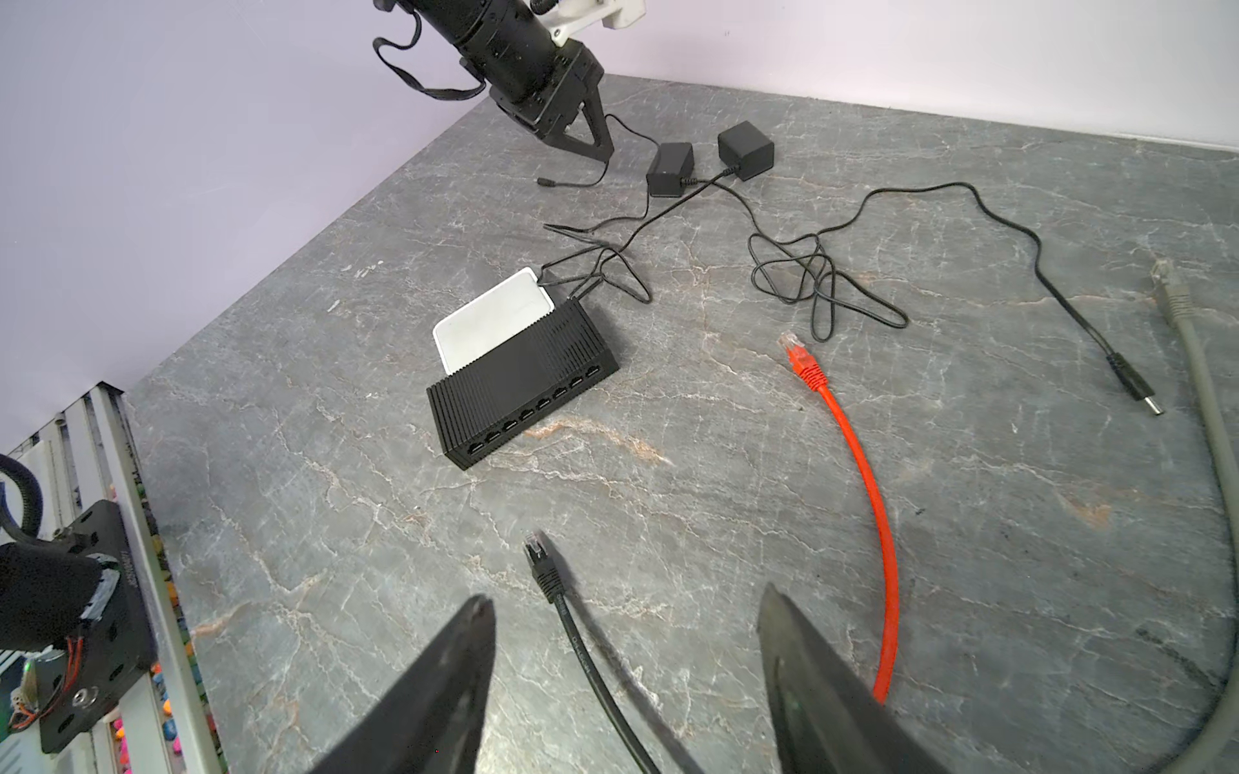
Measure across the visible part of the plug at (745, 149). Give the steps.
Real span ~ 5.2 cm
Opposite edges: (734, 126), (758, 174)
Apparent span = sqrt((758 - 734)**2 + (174 - 126)**2) = 54 px
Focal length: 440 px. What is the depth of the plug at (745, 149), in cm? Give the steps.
Distance = focal length * real span / apparent span = 440 * 5.2 / 54 = 42.4 cm
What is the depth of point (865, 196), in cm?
37.6
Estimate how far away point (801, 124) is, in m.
0.451
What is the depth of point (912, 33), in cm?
40.0
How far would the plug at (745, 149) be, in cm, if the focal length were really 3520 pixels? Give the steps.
Distance = focal length * real span / apparent span = 3520 * 5.2 / 54 = 339.0 cm
